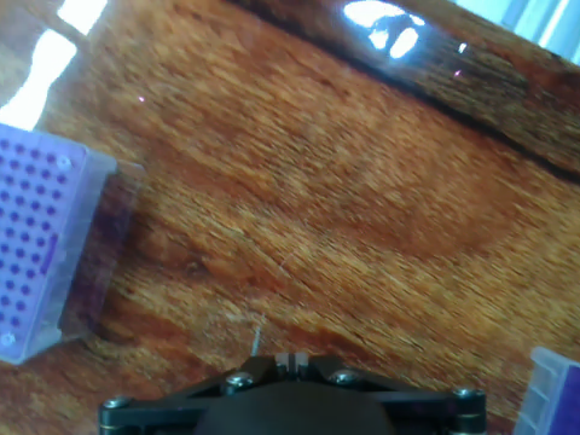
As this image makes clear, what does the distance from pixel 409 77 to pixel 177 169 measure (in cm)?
15.3

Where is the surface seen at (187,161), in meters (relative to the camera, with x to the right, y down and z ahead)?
(-0.063, -0.035, 0.337)

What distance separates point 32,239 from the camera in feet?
0.96

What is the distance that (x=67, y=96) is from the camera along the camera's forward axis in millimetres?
341

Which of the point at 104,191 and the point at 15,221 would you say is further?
the point at 104,191

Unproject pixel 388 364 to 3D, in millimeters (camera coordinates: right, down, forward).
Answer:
(60, 89, 330)

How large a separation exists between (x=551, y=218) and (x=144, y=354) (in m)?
0.26

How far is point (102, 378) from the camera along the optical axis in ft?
1.11

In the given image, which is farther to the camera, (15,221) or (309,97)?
(309,97)

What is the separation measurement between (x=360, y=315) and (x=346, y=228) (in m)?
0.05

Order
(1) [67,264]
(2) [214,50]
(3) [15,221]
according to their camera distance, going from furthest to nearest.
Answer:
(2) [214,50] → (1) [67,264] → (3) [15,221]

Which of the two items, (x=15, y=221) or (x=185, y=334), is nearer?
(x=15, y=221)

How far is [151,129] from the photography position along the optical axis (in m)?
0.34

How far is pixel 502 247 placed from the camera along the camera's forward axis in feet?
1.08

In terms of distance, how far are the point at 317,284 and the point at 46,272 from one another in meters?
0.15

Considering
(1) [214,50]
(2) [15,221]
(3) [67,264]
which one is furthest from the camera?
(1) [214,50]

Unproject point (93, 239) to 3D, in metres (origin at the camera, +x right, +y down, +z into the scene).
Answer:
(-0.120, 0.014, 0.339)

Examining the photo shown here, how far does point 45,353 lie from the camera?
339mm

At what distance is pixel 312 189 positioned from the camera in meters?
0.33

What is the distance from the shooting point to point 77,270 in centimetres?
33.8

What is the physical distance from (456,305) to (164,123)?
0.21 metres

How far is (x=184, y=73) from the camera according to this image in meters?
0.34

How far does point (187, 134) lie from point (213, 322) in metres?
0.12
